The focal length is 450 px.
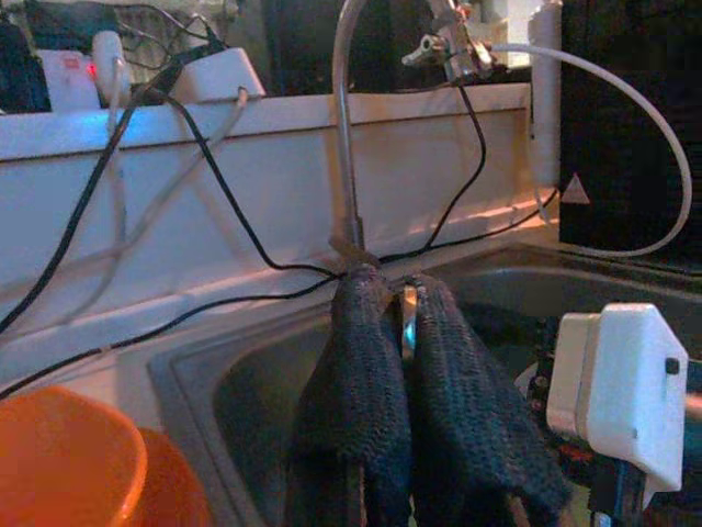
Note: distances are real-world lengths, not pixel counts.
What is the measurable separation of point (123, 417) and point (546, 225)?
0.67 m

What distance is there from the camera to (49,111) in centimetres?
42.4

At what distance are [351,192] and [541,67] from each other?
11.71 inches

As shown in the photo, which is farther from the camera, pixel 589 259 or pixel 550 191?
pixel 550 191

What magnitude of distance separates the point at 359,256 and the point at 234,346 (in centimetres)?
16.4

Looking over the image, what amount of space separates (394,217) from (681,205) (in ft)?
1.11

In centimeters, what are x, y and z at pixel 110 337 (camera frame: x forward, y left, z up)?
(44.9, 25.2, -6.8)

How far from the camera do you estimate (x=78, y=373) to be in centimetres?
40.5

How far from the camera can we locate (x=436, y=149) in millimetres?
634

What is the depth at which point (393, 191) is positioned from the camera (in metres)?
0.62

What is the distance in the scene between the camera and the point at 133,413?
34.7cm

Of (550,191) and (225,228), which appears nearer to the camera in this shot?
(225,228)

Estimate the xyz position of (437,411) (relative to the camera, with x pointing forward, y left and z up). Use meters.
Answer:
(0.060, -0.011, -0.019)

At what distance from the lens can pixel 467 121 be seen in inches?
25.56

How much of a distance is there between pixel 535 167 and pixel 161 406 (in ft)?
1.78

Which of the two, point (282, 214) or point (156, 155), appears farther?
point (282, 214)

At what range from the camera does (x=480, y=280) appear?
57.3 centimetres

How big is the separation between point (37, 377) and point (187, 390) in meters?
0.15

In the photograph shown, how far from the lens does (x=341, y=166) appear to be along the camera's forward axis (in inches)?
19.95

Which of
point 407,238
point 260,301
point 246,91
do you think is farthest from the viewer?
point 407,238

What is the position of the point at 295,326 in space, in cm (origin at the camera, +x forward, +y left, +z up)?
(46.6, 6.4, -5.9)

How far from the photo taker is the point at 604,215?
1.824ft

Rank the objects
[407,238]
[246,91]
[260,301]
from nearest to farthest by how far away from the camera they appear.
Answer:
[246,91]
[260,301]
[407,238]
